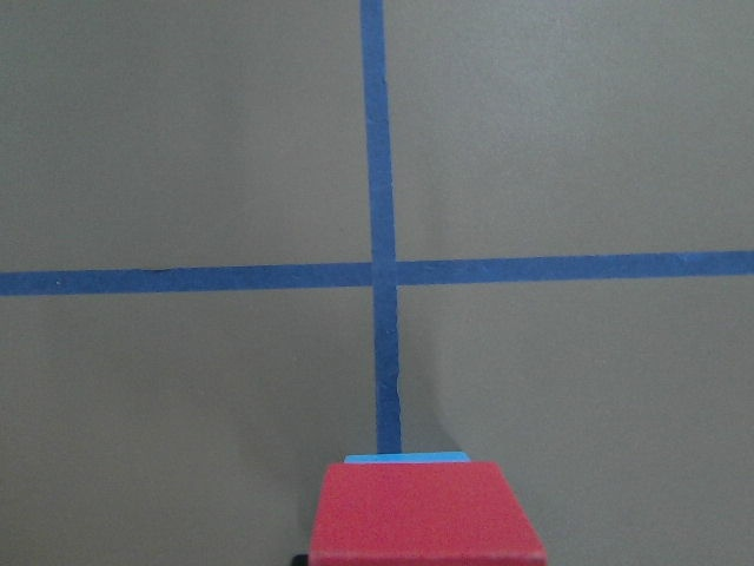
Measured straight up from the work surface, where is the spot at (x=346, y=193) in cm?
0.0

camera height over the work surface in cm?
22.6

